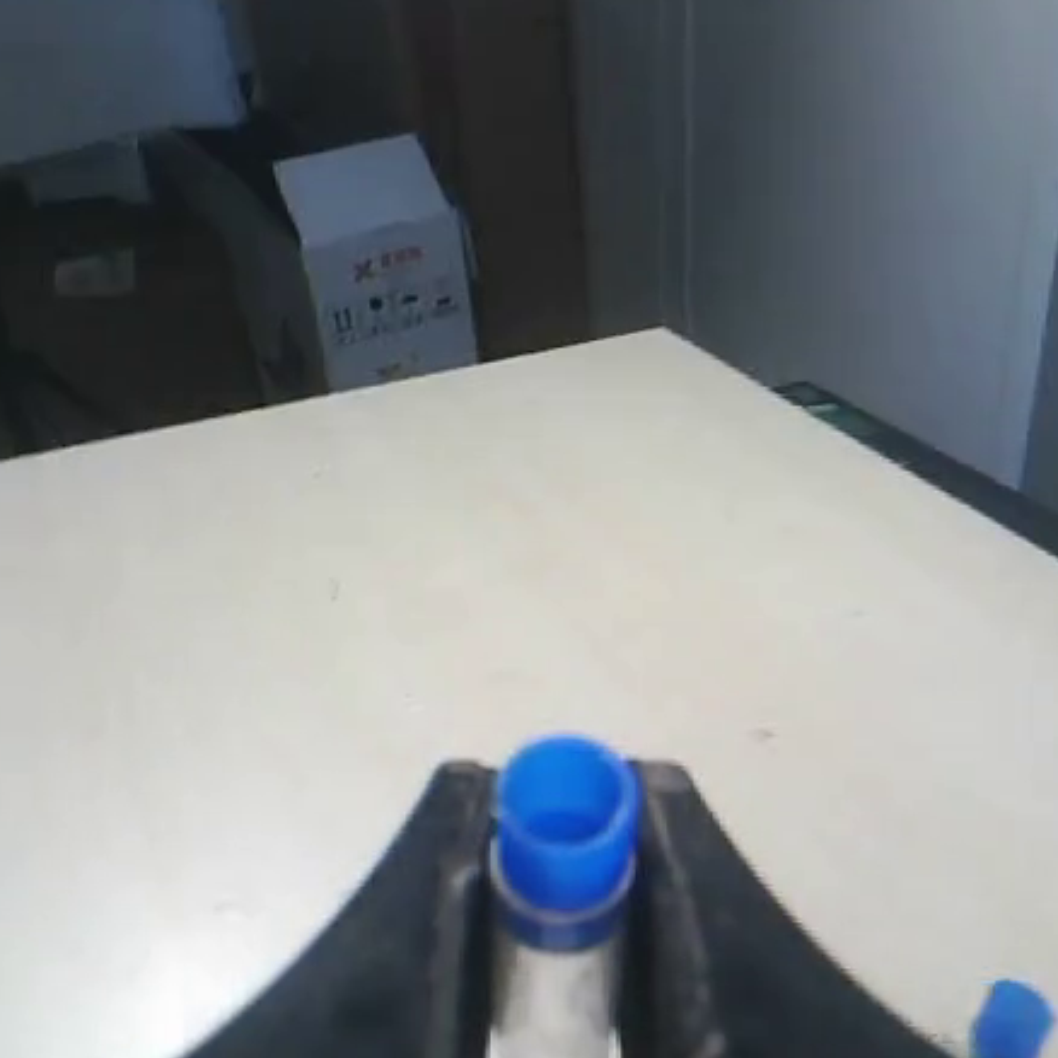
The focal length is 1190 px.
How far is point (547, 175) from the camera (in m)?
1.687
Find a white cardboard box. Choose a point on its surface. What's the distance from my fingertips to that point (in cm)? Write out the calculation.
Where the fingertips would meet: at (561, 844), depth ≈ 12.0 cm
White cardboard box: at (378, 293), depth ≈ 151.8 cm
Ahead = object depth - fingertip depth = 151.8 - 12.0 = 139.8 cm
Right of the fingertips ≈ -24.0 cm
Down from the fingertips ≈ -33.1 cm
Straight-line distance = √(ahead² + right² + down²) = √(139.8² + (-24.0)² + (-33.1)²) = 145.7 cm
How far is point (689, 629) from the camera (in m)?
0.525
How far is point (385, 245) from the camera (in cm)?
149.1
